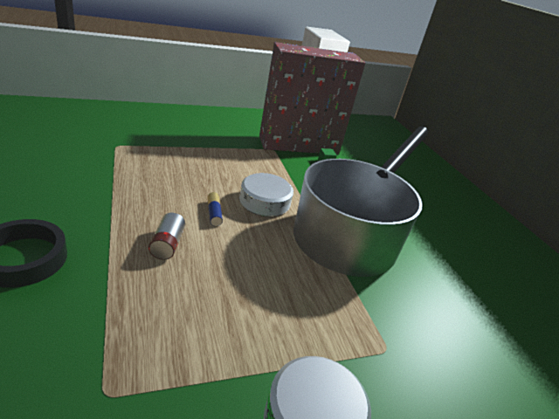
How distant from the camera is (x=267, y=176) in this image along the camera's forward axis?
26.88 inches

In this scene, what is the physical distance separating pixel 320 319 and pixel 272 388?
0.209 meters

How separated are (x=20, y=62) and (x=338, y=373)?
86.4 cm

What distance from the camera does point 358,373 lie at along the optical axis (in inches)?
17.43

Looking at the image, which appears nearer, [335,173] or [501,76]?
[335,173]

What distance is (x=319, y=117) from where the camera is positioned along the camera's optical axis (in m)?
0.822

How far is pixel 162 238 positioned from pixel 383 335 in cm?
29.5

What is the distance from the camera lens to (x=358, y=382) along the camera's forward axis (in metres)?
0.306

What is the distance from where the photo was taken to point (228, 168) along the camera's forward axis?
0.752 m

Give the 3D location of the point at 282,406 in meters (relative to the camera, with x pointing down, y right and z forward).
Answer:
(0.135, 0.002, 0.281)

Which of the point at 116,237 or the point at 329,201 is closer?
the point at 116,237

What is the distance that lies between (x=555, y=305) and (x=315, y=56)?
1.832ft

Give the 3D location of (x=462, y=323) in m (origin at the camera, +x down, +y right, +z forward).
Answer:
(0.148, 0.238, 0.532)

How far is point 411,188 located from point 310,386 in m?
0.391

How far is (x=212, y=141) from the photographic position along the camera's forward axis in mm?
831

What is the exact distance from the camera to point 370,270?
56.7 centimetres

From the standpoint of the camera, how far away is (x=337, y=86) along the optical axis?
0.791 meters

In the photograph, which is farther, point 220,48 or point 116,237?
point 220,48

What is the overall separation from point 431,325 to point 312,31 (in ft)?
5.419

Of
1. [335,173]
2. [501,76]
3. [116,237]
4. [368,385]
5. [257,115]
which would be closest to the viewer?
[368,385]

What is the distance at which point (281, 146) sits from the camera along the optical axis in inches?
33.24

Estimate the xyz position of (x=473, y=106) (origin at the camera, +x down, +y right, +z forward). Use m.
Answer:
(-0.231, 0.434, 0.915)

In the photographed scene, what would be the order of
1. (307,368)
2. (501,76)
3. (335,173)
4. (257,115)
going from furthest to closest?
(257,115)
(501,76)
(335,173)
(307,368)
